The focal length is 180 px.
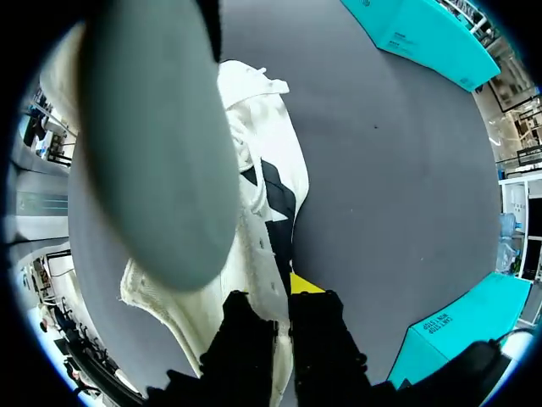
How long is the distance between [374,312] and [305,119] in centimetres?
22.5

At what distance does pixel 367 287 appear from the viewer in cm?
16.0

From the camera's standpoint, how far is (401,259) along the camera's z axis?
16.1 centimetres

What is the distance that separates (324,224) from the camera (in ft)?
0.528

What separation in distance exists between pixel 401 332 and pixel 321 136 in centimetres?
27.2

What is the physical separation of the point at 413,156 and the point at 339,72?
0.445 feet

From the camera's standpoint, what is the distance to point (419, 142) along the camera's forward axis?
16.3cm

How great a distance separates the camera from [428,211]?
0.530ft

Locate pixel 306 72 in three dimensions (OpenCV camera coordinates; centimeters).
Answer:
(2.6, -16.0, 16.4)

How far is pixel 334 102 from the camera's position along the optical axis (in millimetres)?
163

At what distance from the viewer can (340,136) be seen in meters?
0.162

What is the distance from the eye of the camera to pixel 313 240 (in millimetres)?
161

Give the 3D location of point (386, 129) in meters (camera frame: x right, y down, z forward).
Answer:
(0.115, -0.090, 0.163)

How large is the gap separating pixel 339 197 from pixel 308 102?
0.106m
